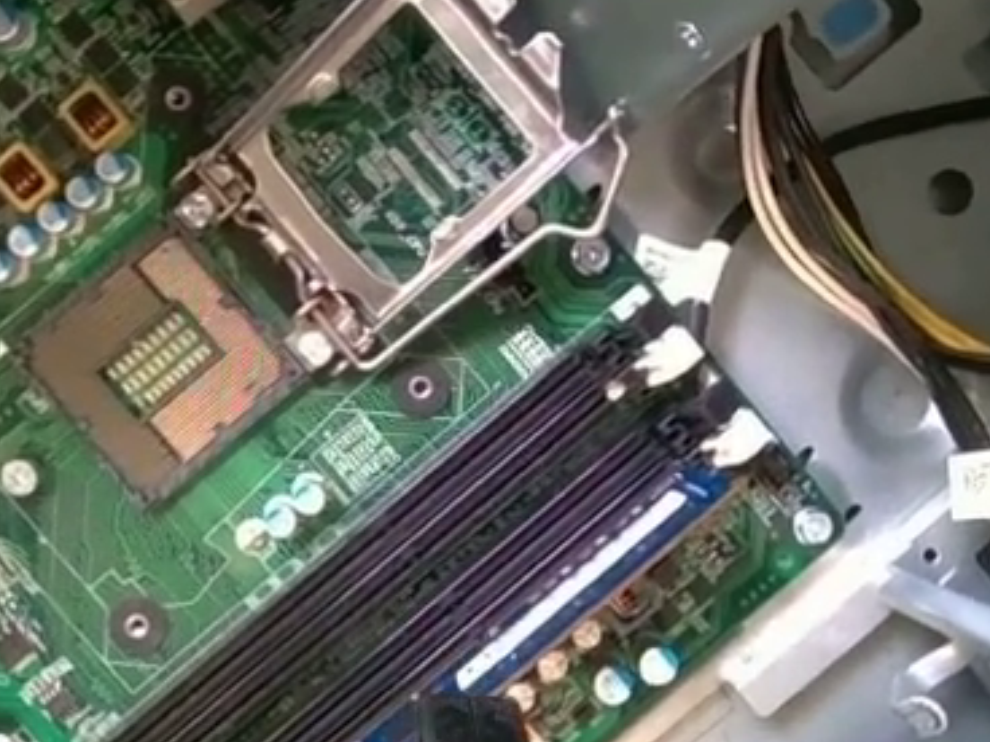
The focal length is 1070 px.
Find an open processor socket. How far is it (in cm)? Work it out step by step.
Pixel: (154, 356)
Edge pixels: (94, 289), (226, 444)
Size in pixels = √((226 − 94)² + (444 − 289)²) = 204 px
Real size ≈ 4.0 cm
Distance = focal length × real size / size in pixels = 1070 × 4.0 / 204 = 21.0 cm
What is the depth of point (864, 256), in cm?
21.6
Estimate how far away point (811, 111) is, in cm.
22.4
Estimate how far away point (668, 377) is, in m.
0.198
